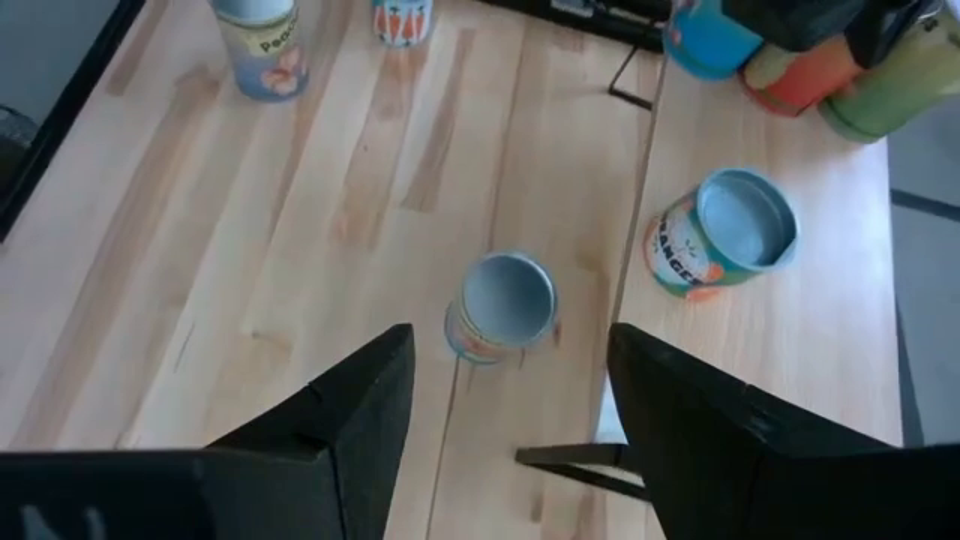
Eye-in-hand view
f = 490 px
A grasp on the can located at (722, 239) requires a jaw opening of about 5.6 cm.
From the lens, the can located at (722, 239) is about 25.9 cm away.
